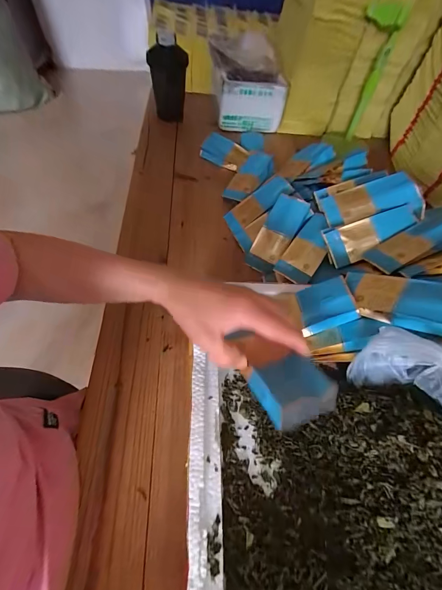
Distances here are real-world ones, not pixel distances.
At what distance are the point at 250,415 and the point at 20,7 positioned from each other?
2.338 metres

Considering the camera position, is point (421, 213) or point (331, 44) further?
point (331, 44)

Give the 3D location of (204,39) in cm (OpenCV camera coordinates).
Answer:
(-7.1, -107.7, 125.5)

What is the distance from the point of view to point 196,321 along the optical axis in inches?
10.47

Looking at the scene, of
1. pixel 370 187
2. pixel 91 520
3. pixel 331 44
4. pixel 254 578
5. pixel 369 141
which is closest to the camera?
pixel 254 578

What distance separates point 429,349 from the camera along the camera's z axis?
0.879 ft

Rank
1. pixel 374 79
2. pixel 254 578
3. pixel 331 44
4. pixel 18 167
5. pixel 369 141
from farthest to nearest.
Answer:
1. pixel 18 167
2. pixel 369 141
3. pixel 374 79
4. pixel 331 44
5. pixel 254 578

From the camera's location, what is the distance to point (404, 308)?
0.307 metres

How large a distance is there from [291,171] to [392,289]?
35.2 centimetres

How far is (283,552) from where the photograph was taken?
25.9 cm

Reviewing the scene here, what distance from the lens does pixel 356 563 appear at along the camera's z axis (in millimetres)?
254

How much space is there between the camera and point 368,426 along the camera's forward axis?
0.297 metres

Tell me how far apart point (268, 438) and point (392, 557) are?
0.138 meters

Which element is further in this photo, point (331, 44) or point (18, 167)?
point (18, 167)

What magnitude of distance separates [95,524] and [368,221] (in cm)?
48.6

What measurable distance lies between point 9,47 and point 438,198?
172.6 cm

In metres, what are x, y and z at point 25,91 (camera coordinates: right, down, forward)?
(-0.931, -0.971, 1.416)

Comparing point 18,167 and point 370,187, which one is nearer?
point 370,187

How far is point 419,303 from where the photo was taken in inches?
12.00

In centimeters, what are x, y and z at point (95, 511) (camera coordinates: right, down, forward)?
(-12.8, 22.0, 30.2)

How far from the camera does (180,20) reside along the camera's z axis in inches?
53.28

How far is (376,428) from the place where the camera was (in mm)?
295

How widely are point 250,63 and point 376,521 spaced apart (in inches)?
31.65
